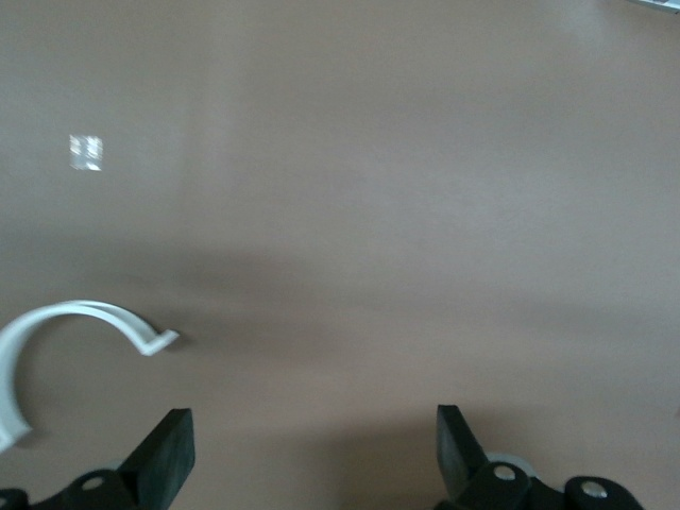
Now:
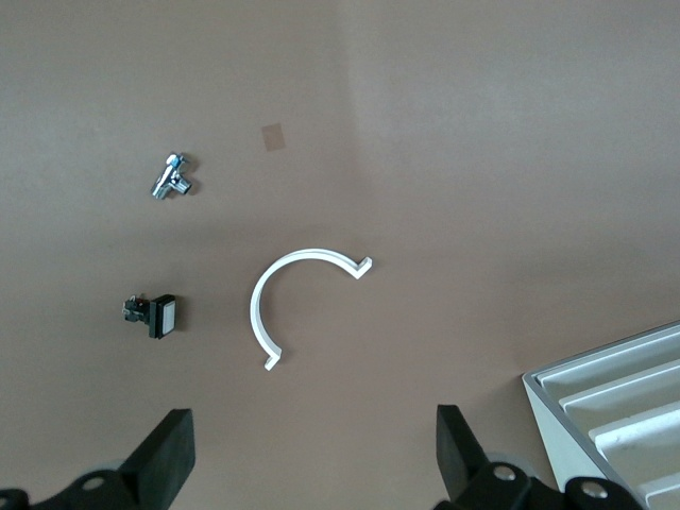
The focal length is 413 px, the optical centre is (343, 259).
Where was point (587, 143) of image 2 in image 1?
[466, 257]
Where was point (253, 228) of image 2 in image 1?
[28, 257]
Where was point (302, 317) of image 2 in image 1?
[66, 388]
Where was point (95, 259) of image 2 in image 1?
out of view
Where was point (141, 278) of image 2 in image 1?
out of view
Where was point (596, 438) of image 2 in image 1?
out of view
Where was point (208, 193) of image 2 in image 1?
out of view
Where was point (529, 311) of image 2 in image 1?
[365, 445]
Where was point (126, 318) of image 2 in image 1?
out of view
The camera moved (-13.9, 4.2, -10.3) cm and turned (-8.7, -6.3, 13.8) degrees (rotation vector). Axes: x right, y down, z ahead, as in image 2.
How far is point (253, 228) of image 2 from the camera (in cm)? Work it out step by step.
Same point in image 1: (28, 257)
Lens distortion: small
Without the rotation = (28, 257) rotated by (8.7, 6.3, -13.8) degrees = (95, 262)
Shift in x = 95 - 253 = -158 px
Pixels from centre = 95 - 343 = -248 px
Depth = (focal length · move right - pixels from centre · move ahead) / shift = (413 · (-13.9) - (-248) · (-10.3)) / (-158) = (-5740.7 - 2554.4) / (-158) = -8295.1 / (-158) = 52.5 cm
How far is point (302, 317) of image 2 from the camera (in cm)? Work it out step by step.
Same point in image 1: (66, 388)
Lens distortion: small
Without the rotation = (66, 388) rotated by (8.7, 6.3, -13.8) degrees = (164, 367)
Shift in x = 164 - 302 = -138 px
Pixels from centre = 164 - 343 = -179 px
Depth = (focal length · move right - pixels from centre · move ahead) / shift = (413 · (-13.9) - (-179) · (-10.3)) / (-138) = (-5740.7 - 1843.7) / (-138) = -7584.4 / (-138) = 55.0 cm
